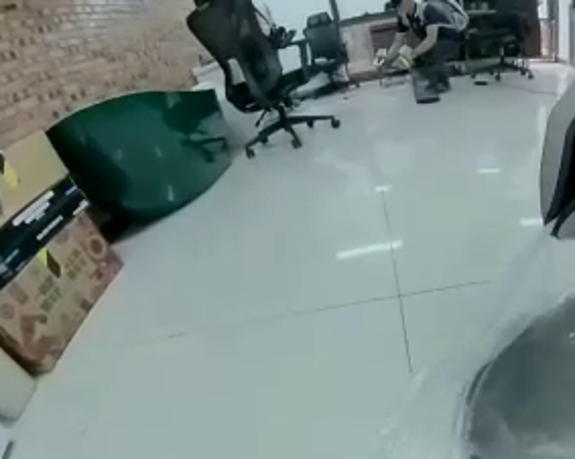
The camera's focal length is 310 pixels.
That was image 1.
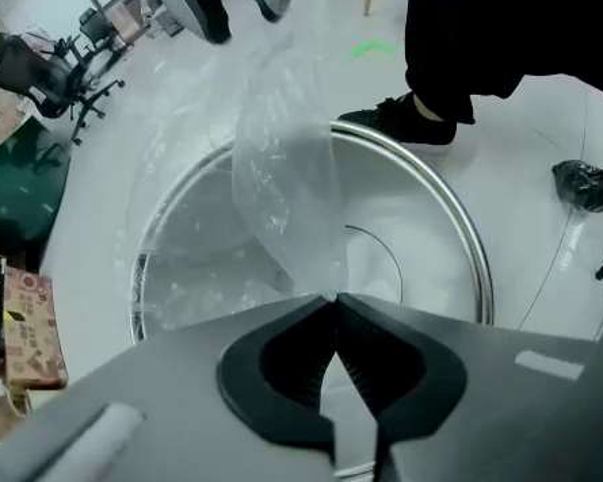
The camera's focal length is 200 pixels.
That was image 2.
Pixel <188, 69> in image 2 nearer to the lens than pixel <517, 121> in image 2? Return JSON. {"answer": false}
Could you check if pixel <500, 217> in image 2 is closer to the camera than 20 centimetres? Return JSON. {"answer": false}
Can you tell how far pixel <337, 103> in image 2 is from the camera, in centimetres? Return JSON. {"answer_cm": 50.0}
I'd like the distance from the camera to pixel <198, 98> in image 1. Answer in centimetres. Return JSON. {"answer_cm": 208.4}
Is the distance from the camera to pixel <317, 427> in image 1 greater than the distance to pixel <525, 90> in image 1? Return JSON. {"answer": false}
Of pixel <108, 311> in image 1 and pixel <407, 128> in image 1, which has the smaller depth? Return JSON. {"answer": "pixel <108, 311> in image 1"}
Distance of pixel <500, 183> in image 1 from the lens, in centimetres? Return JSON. {"answer_cm": 89.9}
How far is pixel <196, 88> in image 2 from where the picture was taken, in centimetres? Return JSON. {"answer_cm": 75.3}
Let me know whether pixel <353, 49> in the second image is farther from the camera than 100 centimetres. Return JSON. {"answer": false}
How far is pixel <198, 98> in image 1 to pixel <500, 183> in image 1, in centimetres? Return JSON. {"answer_cm": 187.1}
